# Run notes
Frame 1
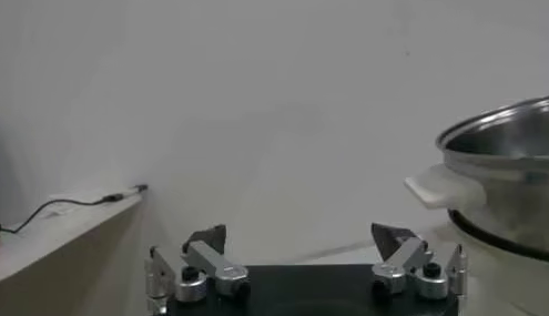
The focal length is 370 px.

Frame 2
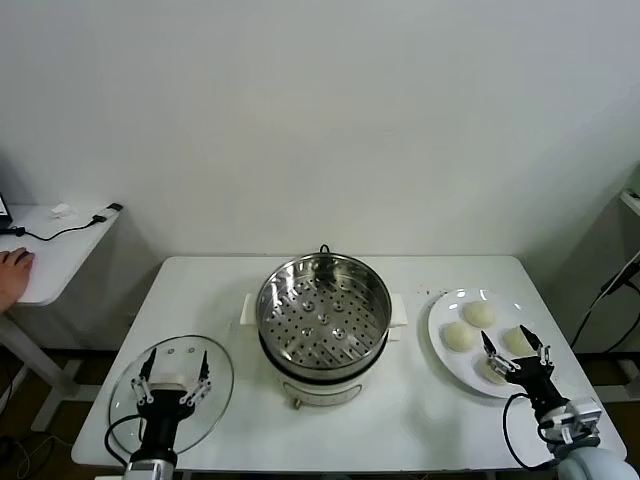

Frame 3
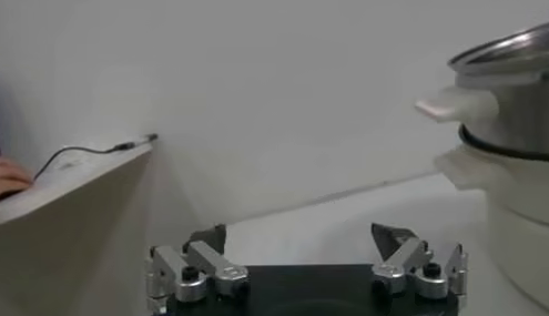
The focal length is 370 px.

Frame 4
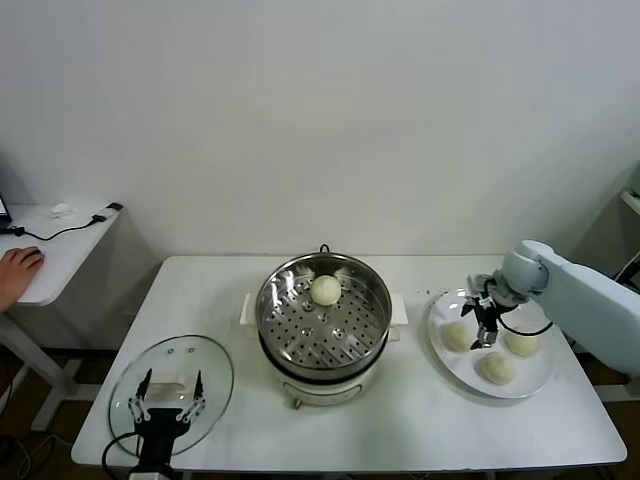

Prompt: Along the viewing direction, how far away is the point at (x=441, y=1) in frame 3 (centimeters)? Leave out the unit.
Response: 59.2

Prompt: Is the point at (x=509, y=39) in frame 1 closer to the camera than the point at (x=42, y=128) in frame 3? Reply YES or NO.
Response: YES

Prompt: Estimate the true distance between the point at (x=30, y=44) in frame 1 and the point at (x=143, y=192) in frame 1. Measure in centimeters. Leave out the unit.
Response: 37.1

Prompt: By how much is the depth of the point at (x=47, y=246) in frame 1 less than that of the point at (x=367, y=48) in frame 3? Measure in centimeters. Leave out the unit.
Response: 13.9

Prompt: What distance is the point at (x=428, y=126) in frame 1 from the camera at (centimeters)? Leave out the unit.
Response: 64.3

